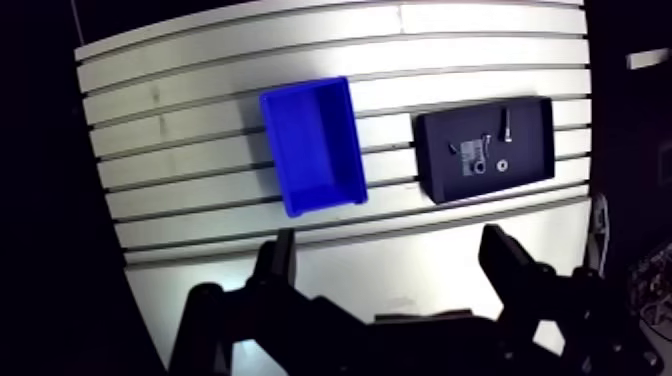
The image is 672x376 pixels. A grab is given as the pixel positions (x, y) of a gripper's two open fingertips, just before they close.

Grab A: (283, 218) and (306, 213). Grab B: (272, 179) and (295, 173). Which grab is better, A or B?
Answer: B

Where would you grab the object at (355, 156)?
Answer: [[332, 142], [370, 152]]

